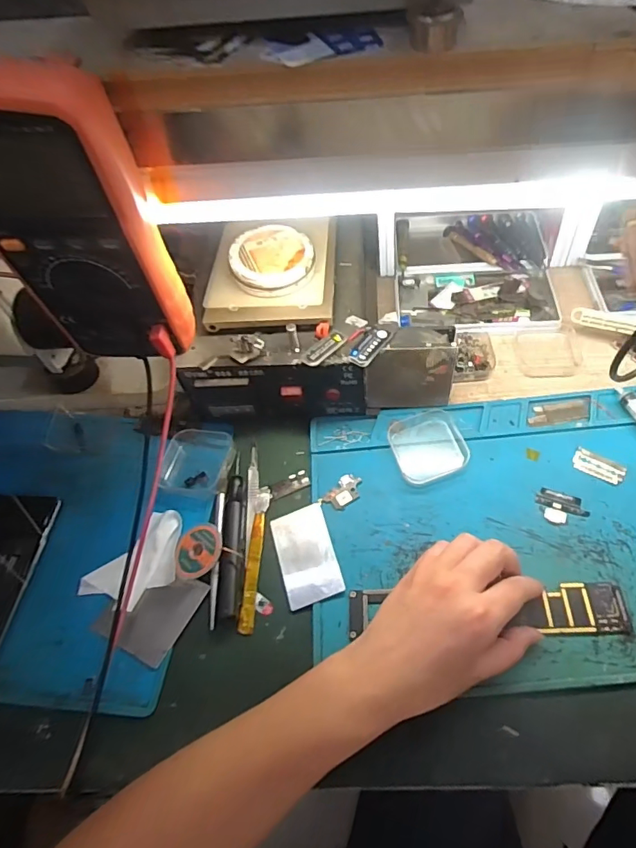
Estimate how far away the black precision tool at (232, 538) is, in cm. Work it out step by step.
Edges: (239, 474), (226, 620)
Physical size across the view ≈ 12.4 cm
Apparent size = √((239 - 226)² + (620 - 474)²) = 147 px
Focal length ≈ 490 px
Depth = focal length · physical size / apparent size = 490 · 12.4 / 147 = 41.3 cm
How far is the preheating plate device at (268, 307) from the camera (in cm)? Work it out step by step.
Edges: (208, 277), (334, 277)
Physical size across the view ≈ 11.4 cm
Apparent size = 334 - 208 = 126 px
Depth = focal length · physical size / apparent size = 490 · 11.4 / 126 = 44.3 cm
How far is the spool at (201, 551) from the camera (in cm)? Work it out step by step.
Edges: (197, 525), (197, 578)
Physical size across the view ≈ 4.4 cm
Apparent size = 578 - 525 = 53 px
Depth = focal length · physical size / apparent size = 490 · 4.4 / 53 = 40.7 cm
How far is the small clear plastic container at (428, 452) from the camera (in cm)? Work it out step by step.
Edges: (395, 459), (461, 433)
Physical size across the view ≈ 6.5 cm
Apparent size = √((461 - 395)² + (459 - 433)²) = 71 px
Depth = focal length · physical size / apparent size = 490 · 6.5 / 71 = 44.9 cm
